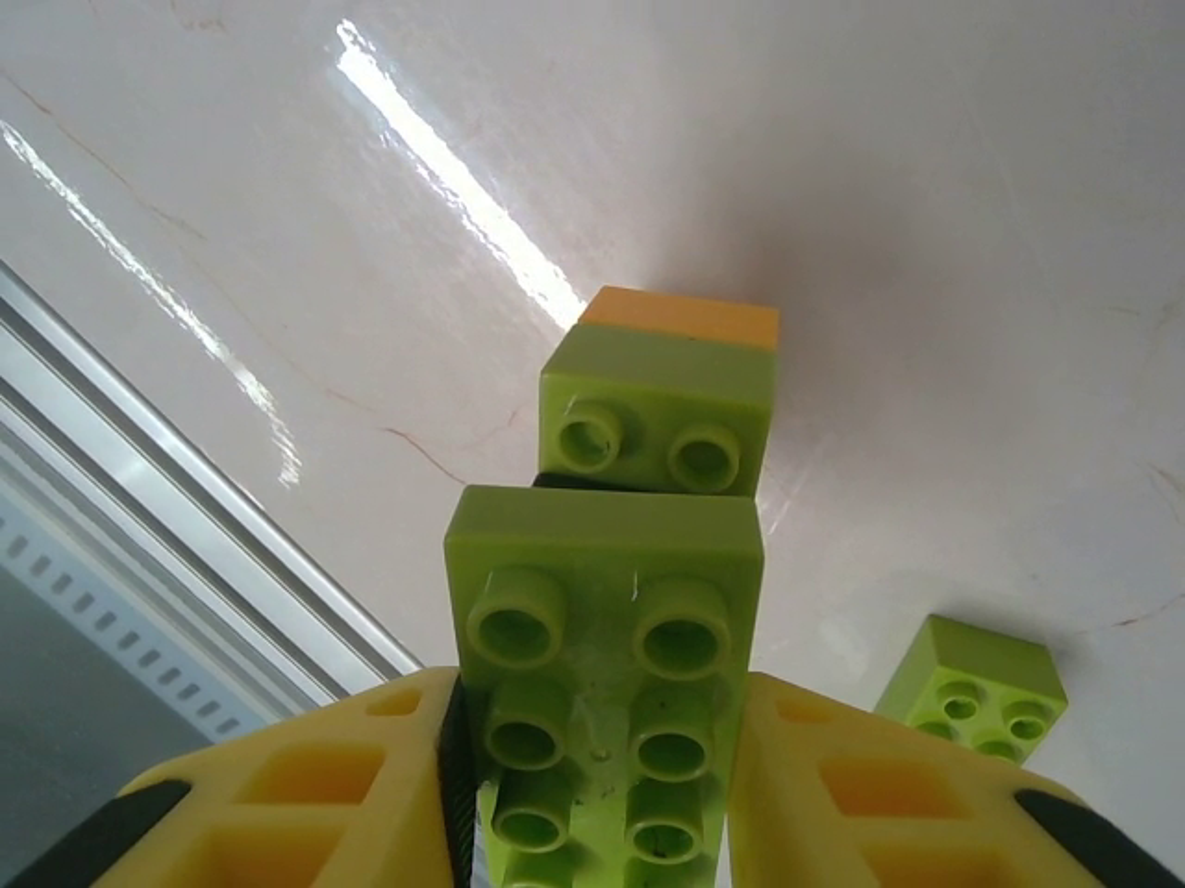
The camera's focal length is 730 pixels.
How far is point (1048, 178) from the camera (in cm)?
14.0
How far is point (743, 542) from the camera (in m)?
0.071
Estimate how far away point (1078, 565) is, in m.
0.177
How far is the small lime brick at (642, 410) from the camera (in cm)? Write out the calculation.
Physical size: about 2.9 cm
Edge pixels: (542, 395), (769, 429)
Size in the image = sqrt((769 - 542)^2 + (429 - 395)^2) = 230 px
Distance = focal length * physical size / size in the image = 730 * 2.9 / 230 = 9.2 cm
